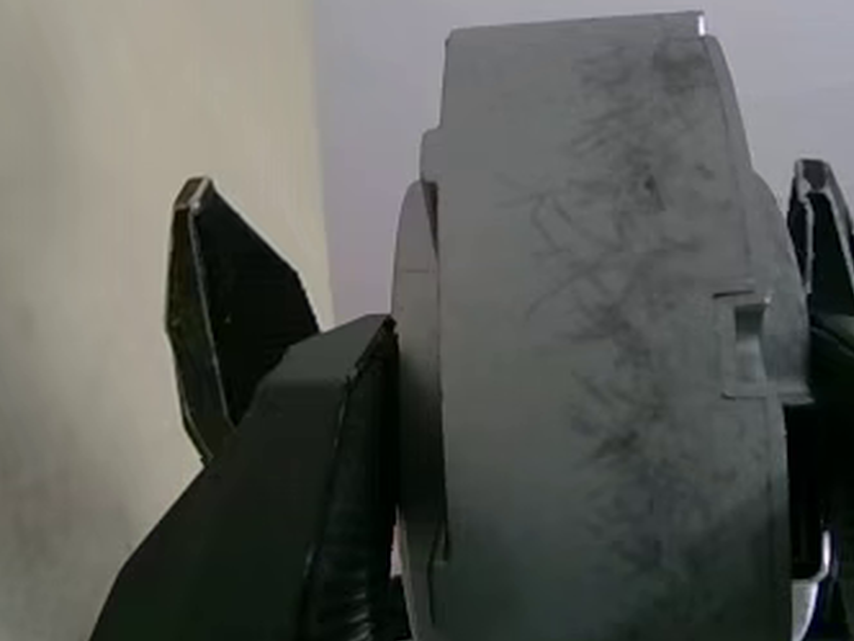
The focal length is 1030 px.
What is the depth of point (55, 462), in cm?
25.0
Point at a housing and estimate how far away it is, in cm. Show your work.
Pixel: (605, 410)
Endpoints: (443, 458), (786, 432)
Apparent size = sqrt((786 - 443)^2 + (458 - 432)^2) = 344 px
True size: about 2.8 cm
Distance from the camera = focal length * true size / apparent size = 1030 * 2.8 / 344 = 8.4 cm
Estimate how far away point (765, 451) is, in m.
0.083
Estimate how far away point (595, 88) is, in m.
0.107
